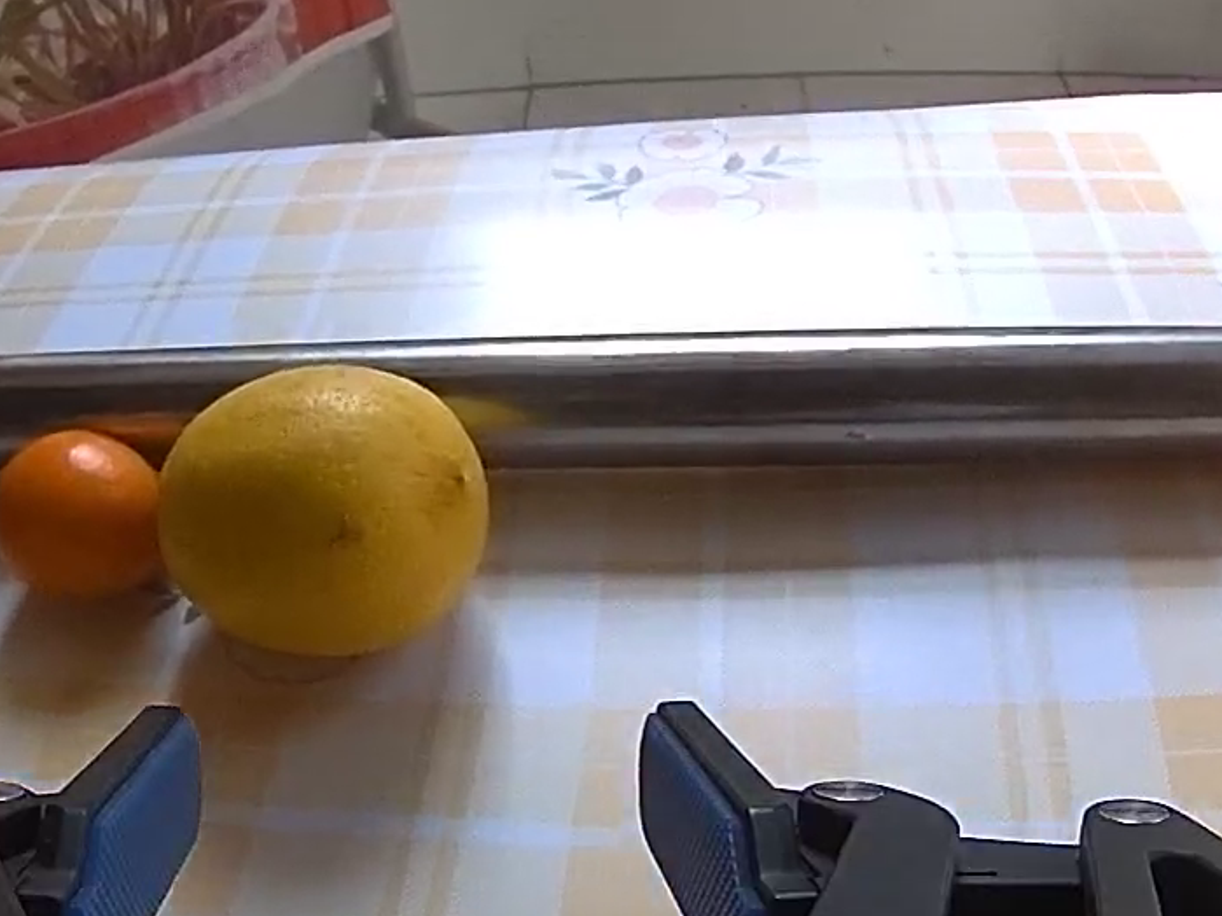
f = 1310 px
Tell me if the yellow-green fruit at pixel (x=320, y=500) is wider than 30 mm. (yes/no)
yes
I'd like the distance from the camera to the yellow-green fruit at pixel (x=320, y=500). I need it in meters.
Around 0.220 m.
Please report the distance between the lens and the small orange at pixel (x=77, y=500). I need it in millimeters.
Roughly 257 mm from the viewpoint.
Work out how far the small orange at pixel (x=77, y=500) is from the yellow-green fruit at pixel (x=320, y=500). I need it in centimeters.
approx 6.4 cm
